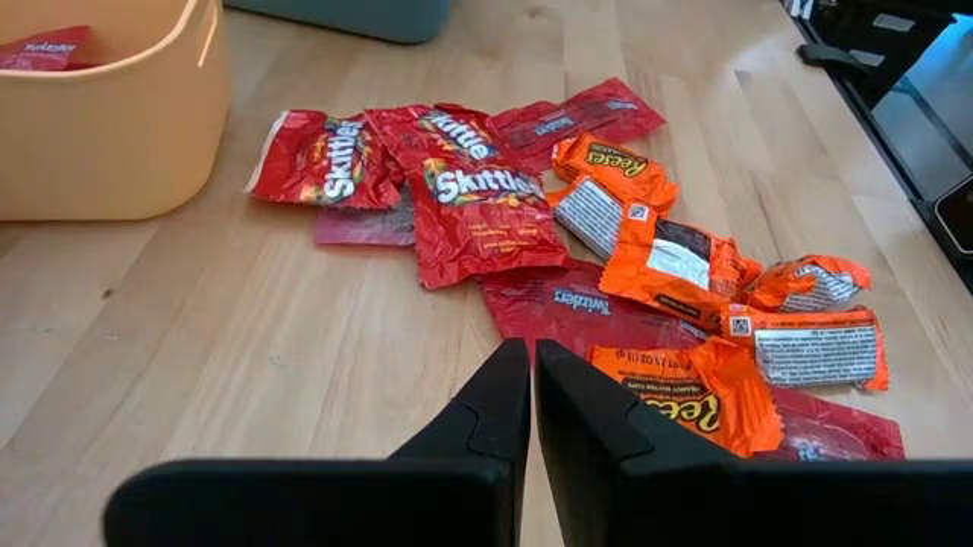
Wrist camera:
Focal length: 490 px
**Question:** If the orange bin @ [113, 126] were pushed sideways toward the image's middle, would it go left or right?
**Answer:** right

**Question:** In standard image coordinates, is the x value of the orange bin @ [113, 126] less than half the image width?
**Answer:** yes

